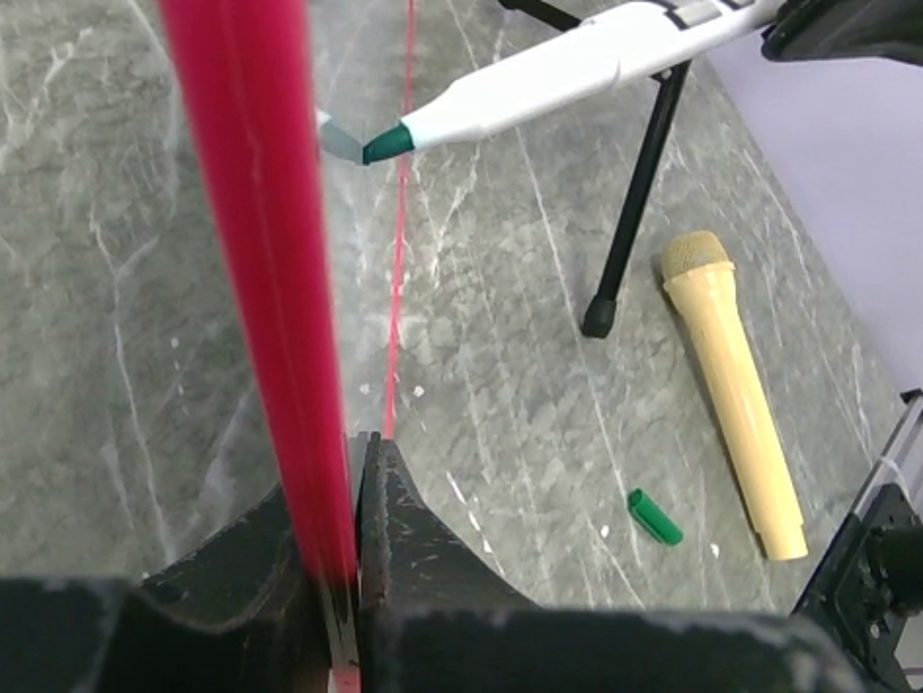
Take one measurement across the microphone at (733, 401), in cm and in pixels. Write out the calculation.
Actual span ≈ 23.1 cm
Edges: (687, 234), (777, 560)
Span in pixels = √((777 - 687)² + (560 - 234)²) = 338 px
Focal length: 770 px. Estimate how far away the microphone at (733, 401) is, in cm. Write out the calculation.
Depth = focal length · actual span / span in pixels = 770 · 23.1 / 338 = 52.6 cm
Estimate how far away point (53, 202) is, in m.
0.310
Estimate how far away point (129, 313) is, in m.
0.312
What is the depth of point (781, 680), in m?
0.033
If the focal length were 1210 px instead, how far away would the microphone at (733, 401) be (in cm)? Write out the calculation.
Depth = focal length · actual span / span in pixels = 1210 · 23.1 / 338 = 82.7 cm
